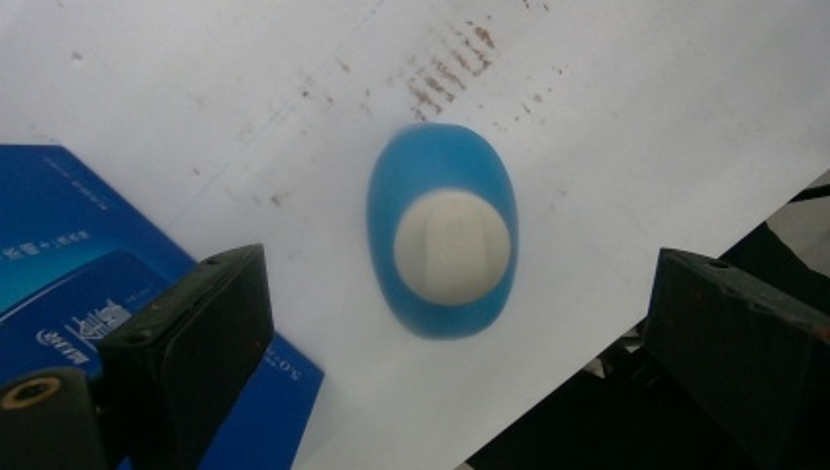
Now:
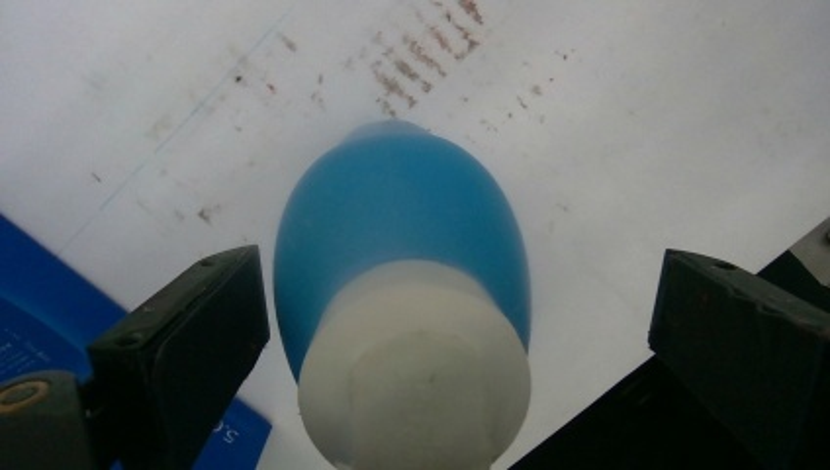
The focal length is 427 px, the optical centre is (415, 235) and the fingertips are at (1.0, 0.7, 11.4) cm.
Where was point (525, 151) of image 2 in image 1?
[529, 147]
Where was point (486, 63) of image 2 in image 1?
[497, 78]
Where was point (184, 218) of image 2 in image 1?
[260, 202]
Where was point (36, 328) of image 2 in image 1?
[160, 281]
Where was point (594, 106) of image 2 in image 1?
[585, 110]
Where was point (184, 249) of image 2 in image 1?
[259, 228]
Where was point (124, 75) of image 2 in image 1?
[220, 93]
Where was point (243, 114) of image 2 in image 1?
[308, 121]
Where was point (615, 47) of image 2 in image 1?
[601, 63]
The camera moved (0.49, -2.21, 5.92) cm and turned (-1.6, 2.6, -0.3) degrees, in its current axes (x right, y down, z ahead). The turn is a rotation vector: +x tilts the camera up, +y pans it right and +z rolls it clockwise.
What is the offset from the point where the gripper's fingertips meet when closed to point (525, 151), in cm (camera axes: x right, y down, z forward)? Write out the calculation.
Same point in image 1: (529, 147)
Lens distortion: small
With the camera's turn undone = (529, 147) rotated by (1.6, -2.6, 0.3) degrees = (510, 136)
Shift in x = 510 - 525 = -15 px
Pixels from centre = 510 - 415 = 95 px
Depth = (focal length * move right - pixels from centre * move ahead) / shift = (427 * 0.49 - 95 * 5.92) / (-15) = (209.23 - 562.4) / (-15) = -353.17 / (-15) = 23.5 cm
Right of the camera = (x - centre x) * depth / focal length = (525 - 415) * 23.5 / 427 = 6.1 cm
Down from the camera = (y - centre y) * depth / focal length = (151 - 235) * 23.5 / 427 = -4.6 cm
Offset = (right, down, depth) - fingertips = (6.1, -4.6, 23.5) - (1.0, 0.7, 11.4) = (5.1, -5.3, 12.1) cm
Would the fingertips close on that exact spot? no
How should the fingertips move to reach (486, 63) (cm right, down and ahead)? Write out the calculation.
Same point in image 1: (497, 78)
Lens distortion: small
With the camera's turn undone = (497, 78) rotated by (1.6, -2.6, 0.3) degrees = (479, 66)
Shift in x = 479 - 486 = -7 px, too small to triangulate
Depth by eye ~ 22.4 cm
Right of the camera = (x - centre x) * depth / focal length = (486 - 415) * 22.4 / 427 = 3.7 cm
Down from the camera = (y - centre y) * depth / focal length = (63 - 235) * 22.4 / 427 = -9.0 cm
Offset = (right, down, depth) - fingertips = (3.7, -9.0, 22.4) - (1.0, 0.7, 11.4) = (2.7, -9.7, 11.0) cm
Would the fingertips close on that exact spot? no
